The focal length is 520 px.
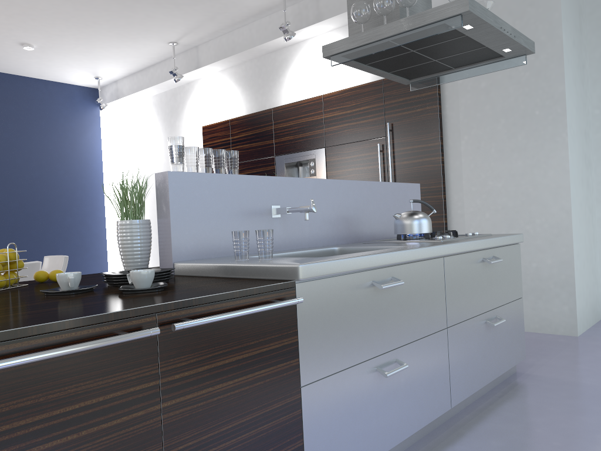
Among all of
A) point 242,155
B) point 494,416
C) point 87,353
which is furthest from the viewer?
point 242,155

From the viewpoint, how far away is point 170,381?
1.38 m

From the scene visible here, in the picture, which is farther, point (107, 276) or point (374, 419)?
point (374, 419)

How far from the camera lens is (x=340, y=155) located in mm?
5767

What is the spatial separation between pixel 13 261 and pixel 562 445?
8.02 feet

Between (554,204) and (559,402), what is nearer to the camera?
(559,402)

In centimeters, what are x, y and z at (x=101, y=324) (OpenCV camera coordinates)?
(-48, 24, 124)

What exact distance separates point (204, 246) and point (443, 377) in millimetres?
1312

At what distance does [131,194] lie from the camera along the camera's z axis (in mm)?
2249

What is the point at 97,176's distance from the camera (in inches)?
342

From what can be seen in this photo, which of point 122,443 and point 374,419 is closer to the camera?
point 122,443

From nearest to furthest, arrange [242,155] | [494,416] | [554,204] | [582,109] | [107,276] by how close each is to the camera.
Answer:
[107,276]
[494,416]
[554,204]
[582,109]
[242,155]

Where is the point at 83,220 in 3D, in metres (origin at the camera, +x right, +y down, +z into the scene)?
(-3.54, -0.08, 8.48)

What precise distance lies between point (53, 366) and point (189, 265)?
3.31ft

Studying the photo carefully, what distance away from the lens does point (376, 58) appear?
3.21m

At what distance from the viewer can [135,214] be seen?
7.64 ft

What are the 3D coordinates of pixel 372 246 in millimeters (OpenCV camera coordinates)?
(381, 110, 2755)

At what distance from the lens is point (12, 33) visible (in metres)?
6.21

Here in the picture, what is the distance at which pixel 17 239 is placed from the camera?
773 cm

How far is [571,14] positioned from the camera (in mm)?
4537

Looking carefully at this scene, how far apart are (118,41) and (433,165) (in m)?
4.34

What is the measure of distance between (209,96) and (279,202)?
504cm

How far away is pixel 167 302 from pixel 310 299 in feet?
1.92
